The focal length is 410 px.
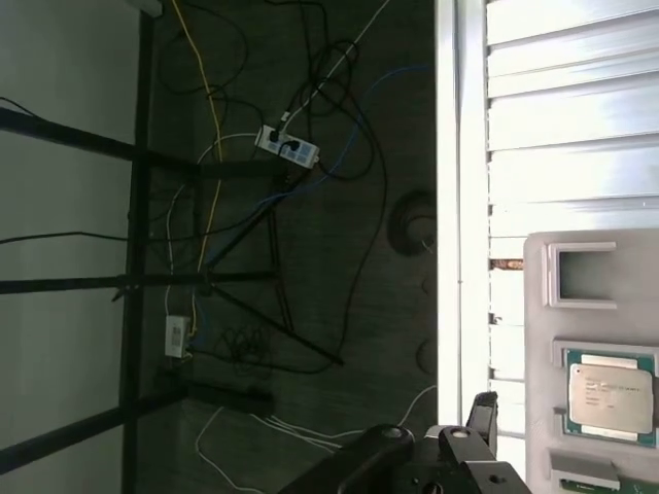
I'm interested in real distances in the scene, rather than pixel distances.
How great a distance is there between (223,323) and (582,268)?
1.088 metres

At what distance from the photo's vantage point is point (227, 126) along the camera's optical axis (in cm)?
123.0

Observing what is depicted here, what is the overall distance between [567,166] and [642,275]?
0.074m

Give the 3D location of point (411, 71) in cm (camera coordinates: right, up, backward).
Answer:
(19.5, 42.8, -94.8)

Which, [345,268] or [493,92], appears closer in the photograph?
[493,92]

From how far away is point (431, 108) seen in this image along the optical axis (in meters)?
0.928

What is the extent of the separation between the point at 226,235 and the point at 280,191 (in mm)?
226

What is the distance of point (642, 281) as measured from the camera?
0.683 ft

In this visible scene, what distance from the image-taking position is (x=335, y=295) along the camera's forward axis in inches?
41.07

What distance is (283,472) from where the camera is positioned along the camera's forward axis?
1104mm

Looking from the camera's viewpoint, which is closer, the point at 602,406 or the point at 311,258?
the point at 602,406

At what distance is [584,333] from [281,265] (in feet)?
3.039

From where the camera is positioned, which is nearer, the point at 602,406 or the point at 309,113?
the point at 602,406

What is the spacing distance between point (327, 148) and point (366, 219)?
8.58 inches

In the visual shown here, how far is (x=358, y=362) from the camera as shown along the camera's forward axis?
3.329 feet

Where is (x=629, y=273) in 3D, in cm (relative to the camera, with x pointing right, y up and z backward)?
(15.8, -1.0, -21.1)

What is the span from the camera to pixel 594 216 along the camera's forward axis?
0.235m

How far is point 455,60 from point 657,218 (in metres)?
0.149

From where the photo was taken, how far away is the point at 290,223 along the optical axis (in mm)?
1095

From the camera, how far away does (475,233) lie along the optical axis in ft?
0.831

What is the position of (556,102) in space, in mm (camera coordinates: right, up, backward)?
(136, 91, -241)
